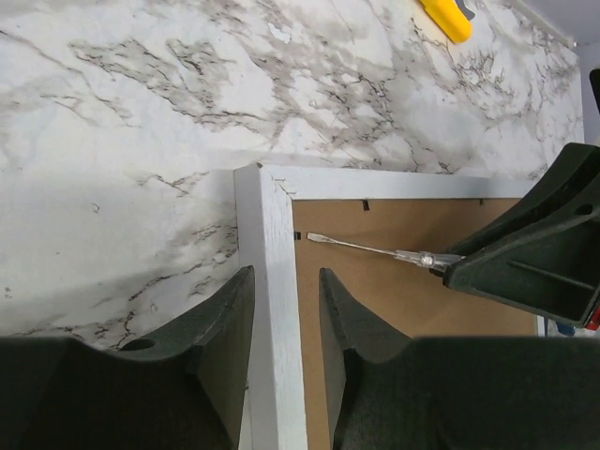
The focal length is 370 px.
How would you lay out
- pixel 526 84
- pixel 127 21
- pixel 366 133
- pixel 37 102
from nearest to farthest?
pixel 37 102 → pixel 127 21 → pixel 366 133 → pixel 526 84

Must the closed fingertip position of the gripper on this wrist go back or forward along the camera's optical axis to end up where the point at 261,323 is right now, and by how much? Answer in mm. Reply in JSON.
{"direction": "forward", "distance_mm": 30}

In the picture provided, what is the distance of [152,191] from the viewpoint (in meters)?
0.168

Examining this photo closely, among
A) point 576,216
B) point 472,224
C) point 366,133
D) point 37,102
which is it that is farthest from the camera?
point 472,224

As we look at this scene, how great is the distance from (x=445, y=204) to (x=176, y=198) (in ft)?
0.655

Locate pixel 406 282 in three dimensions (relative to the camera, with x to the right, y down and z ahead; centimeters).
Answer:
(7.1, 3.6, 25.1)

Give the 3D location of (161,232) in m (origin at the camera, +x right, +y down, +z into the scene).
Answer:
(-0.065, 0.002, 0.170)

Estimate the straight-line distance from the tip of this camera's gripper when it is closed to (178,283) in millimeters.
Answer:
58

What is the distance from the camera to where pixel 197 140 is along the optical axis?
182mm

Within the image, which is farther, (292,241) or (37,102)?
(292,241)

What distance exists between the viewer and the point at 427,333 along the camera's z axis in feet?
0.872

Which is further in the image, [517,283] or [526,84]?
[526,84]

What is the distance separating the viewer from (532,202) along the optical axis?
223mm

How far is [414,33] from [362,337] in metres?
0.300

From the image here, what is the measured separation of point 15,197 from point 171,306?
0.246 ft

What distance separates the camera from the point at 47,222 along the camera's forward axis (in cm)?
14.2

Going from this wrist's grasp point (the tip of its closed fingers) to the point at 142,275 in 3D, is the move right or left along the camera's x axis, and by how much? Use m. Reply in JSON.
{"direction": "left", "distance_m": 0.065}

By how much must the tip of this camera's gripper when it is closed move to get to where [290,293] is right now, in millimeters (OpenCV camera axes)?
(0, 13, 34)

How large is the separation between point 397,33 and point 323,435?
289 millimetres

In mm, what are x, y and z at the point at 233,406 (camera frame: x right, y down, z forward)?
(-21, 52, 108)

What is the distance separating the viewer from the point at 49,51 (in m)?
0.145

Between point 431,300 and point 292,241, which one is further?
point 431,300

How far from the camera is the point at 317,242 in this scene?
20.2 cm

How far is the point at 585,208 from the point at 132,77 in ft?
0.784

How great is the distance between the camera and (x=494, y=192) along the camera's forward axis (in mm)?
325

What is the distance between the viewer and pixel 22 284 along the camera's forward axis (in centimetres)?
13.7

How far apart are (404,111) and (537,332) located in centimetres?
28.7
